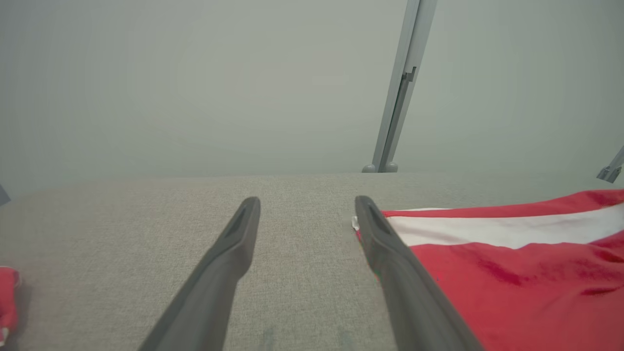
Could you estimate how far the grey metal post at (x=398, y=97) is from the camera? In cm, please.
61.9
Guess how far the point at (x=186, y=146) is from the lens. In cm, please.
57.1
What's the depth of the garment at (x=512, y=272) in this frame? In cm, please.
20.0
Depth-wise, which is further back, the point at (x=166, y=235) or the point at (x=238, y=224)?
point at (x=166, y=235)
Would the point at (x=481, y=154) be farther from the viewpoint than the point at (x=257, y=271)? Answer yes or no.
yes
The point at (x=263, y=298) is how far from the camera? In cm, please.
17.8
